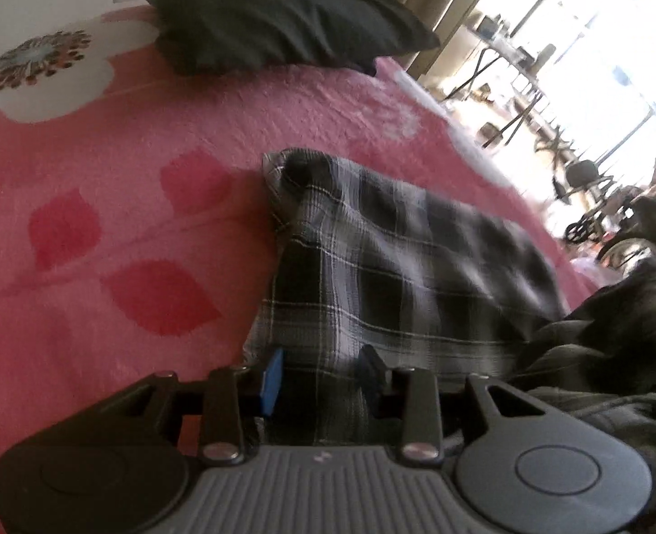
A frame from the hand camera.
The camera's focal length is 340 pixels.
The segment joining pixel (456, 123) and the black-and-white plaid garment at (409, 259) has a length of 269 mm.
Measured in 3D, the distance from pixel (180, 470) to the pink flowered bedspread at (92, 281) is 130 mm.
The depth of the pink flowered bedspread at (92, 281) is 137 mm.
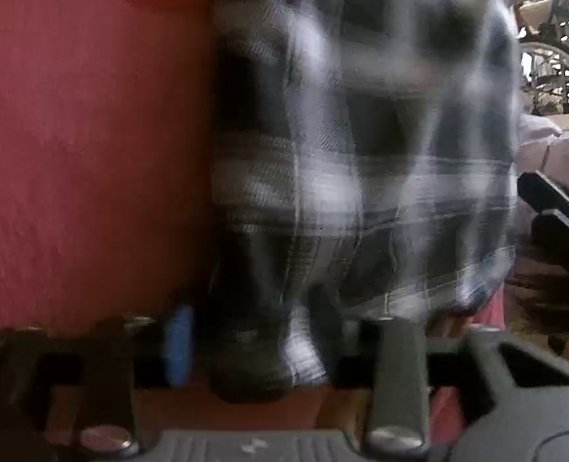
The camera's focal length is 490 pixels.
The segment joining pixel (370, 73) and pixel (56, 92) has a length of 129 mm.
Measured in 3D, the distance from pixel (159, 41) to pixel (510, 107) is 249 mm.
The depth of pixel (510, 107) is 304 mm.
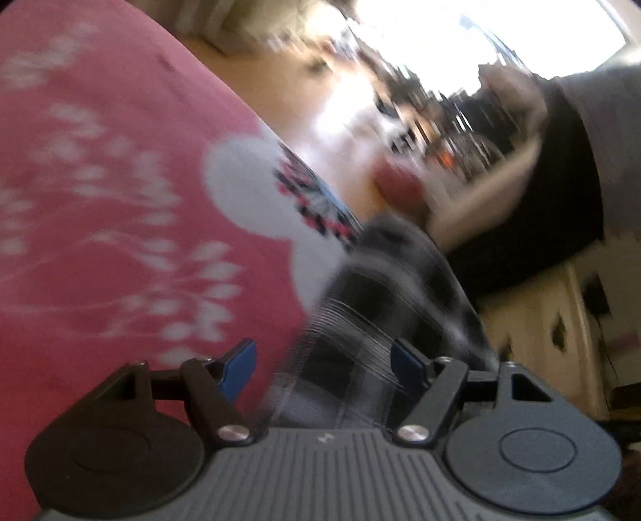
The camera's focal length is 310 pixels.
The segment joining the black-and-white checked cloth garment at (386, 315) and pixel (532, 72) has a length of 1572 mm.
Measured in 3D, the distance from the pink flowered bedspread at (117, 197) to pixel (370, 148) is 1569 mm.
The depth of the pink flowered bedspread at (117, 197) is 151 mm.
